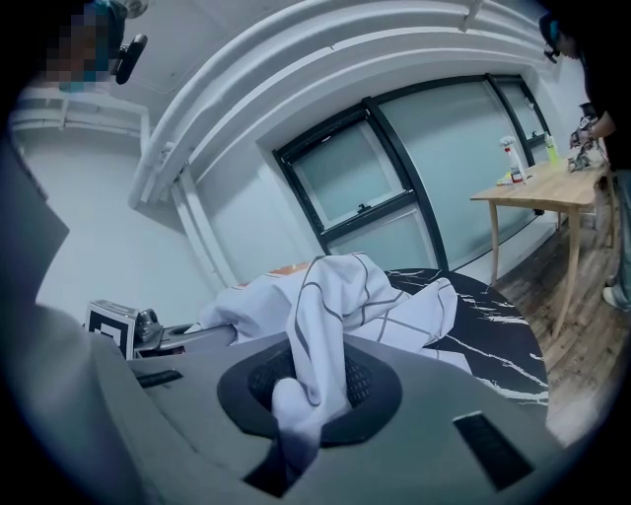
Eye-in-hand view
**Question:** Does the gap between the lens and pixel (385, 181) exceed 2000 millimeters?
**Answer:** No.

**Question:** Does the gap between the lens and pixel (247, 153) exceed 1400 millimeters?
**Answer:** No.

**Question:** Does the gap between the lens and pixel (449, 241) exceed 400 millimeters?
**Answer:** Yes.

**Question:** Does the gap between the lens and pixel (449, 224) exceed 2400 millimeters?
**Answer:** No.

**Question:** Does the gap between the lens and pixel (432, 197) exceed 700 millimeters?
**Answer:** Yes.

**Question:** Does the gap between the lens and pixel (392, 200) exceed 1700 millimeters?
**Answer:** No.

